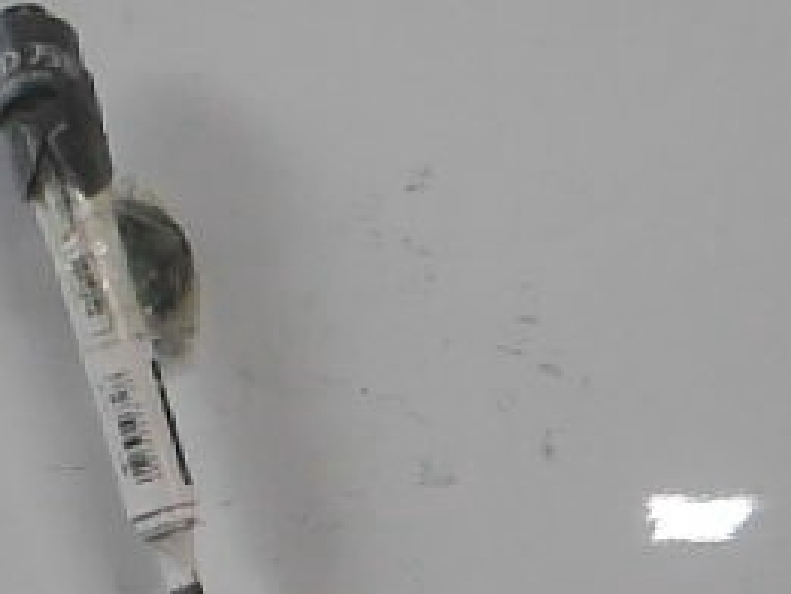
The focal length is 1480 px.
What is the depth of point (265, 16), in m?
0.342
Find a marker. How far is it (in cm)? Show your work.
Location: (43, 86)
Endpoints: (21, 8), (166, 590)
Apparent size = sqrt((166 - 21)^2 + (590 - 8)^2) = 600 px
Real size: about 12.9 cm
Distance = focal length * real size / apparent size = 1480 * 12.9 / 600 = 31.8 cm
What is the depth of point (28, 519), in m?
0.337
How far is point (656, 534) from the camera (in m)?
0.325
